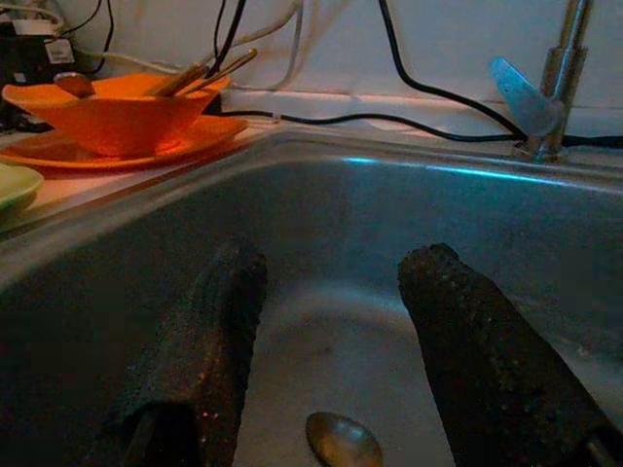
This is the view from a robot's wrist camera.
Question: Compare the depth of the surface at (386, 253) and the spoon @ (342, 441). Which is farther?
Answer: The surface at (386, 253)

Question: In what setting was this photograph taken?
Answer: The photograph was taken at a metal kitchen sink beside a counter.

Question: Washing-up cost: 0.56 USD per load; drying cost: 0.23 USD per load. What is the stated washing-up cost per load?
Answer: The stated washing-up cost is 0.56 USD per load.

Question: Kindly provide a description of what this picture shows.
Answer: The picture shows two dark gripper fingers over a metal sink containing a spoon, with an orange bowl and plates on the counter to the left and a tap at the upper right.

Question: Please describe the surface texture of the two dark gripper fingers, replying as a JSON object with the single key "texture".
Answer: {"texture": "rough and bumpy"}

